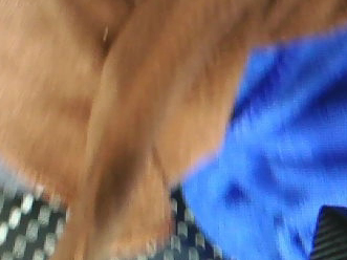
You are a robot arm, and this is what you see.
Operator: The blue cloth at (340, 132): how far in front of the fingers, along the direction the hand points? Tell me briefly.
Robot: Approx. 55 mm.
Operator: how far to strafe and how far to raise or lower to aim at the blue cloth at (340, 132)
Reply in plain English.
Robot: Needs 78 mm to the right and 4 mm up to point at the blue cloth at (340, 132).
